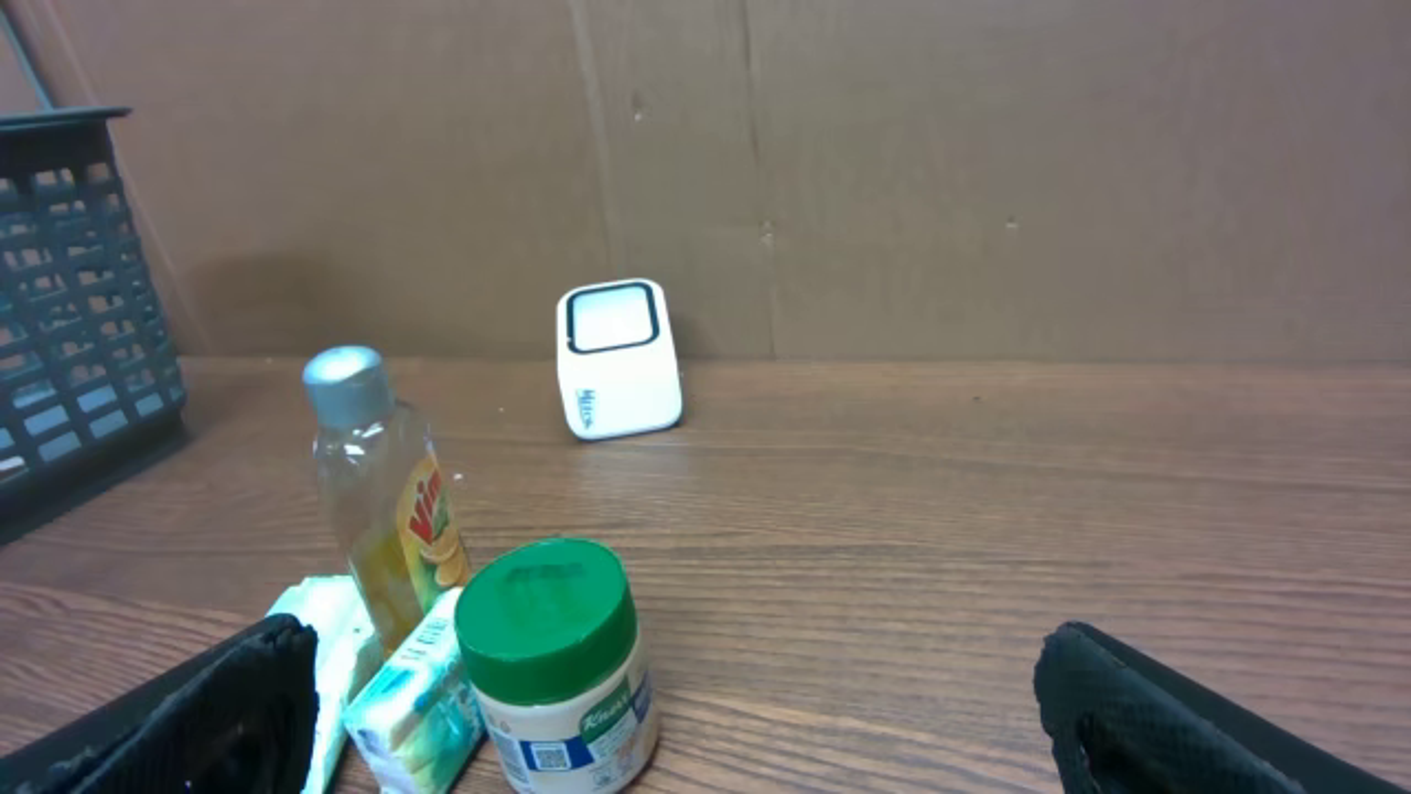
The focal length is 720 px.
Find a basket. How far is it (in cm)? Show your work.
Pixel: (91, 376)
Opposite edges: (92, 109), (92, 457)
Apparent span = 457 − 109 = 348 px
True span ≈ 26.4 cm
Depth = focal length × true span ÷ apparent span = 720 × 26.4 ÷ 348 = 54.6 cm
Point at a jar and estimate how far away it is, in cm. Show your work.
Pixel: (545, 609)
Opposite edges: (475, 692), (642, 650)
Apparent span = √((642 − 475)² + (692 − 650)²) = 172 px
True span ≈ 6.2 cm
Depth = focal length × true span ÷ apparent span = 720 × 6.2 ÷ 172 = 26.0 cm
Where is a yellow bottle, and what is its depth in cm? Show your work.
Pixel: (384, 497)
Opposite edges: (340, 346), (420, 620)
Apparent span = √((420 − 340)² + (620 − 346)²) = 285 px
True span ≈ 12.7 cm
Depth = focal length × true span ÷ apparent span = 720 × 12.7 ÷ 285 = 32.1 cm
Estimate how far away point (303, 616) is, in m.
0.361
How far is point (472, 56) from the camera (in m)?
0.622
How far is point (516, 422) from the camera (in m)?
0.603
